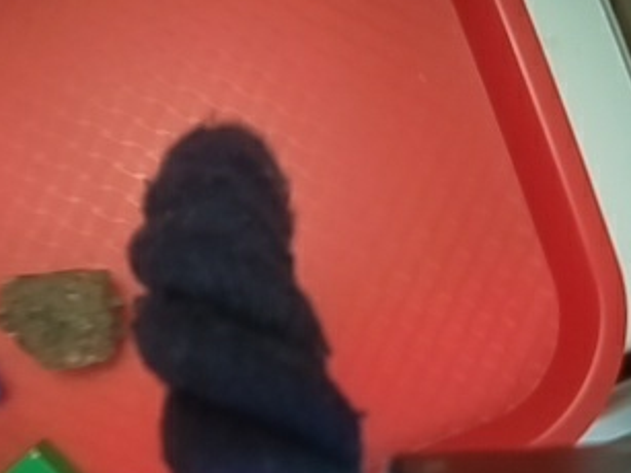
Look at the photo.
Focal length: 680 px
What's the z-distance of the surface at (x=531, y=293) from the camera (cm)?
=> About 24.4 cm from the camera.
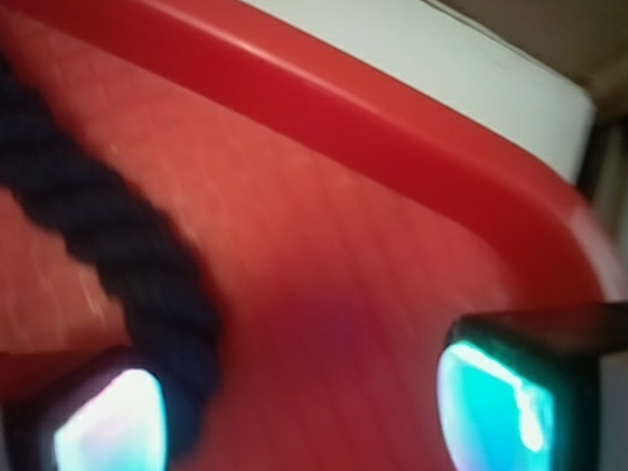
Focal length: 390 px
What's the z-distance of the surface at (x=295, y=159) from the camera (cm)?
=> About 9.7 cm from the camera.
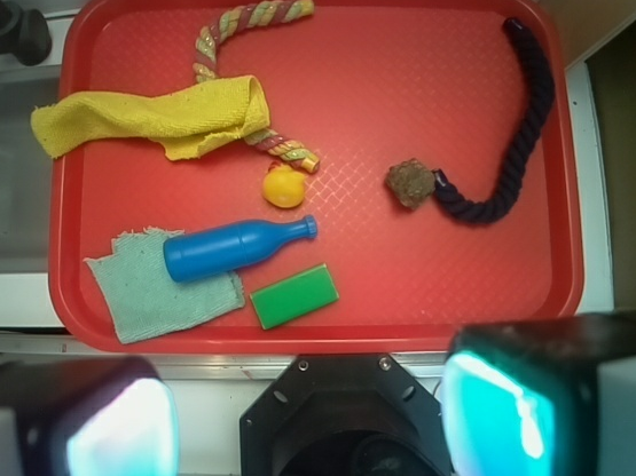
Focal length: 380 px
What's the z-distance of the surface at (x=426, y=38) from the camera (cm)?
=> About 31.7 cm from the camera.
